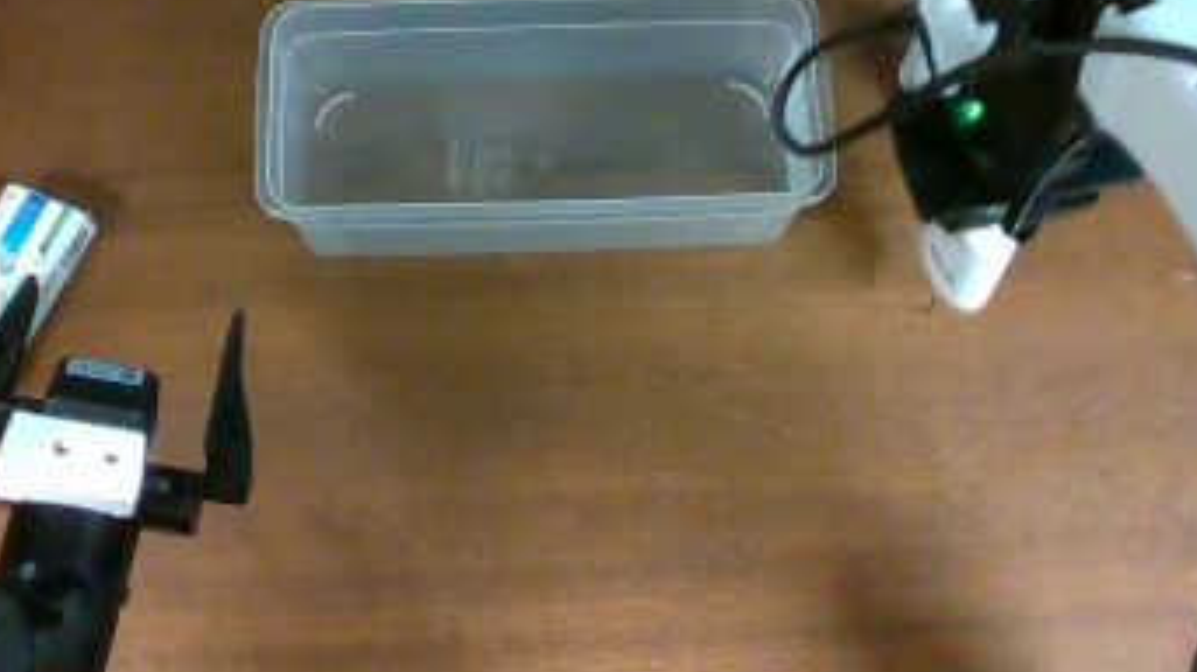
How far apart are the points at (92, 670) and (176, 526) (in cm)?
7.6
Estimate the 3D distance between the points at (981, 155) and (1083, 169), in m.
0.054
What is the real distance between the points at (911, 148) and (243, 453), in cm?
32.9
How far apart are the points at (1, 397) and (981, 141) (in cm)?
46.4
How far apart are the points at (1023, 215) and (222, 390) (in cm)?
37.3
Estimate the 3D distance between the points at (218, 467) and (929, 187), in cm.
34.4
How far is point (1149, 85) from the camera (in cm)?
53.3
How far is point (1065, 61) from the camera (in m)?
0.579
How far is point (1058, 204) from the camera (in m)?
0.722
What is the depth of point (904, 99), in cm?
73.6
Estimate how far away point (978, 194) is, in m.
0.717
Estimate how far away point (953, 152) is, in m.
0.725
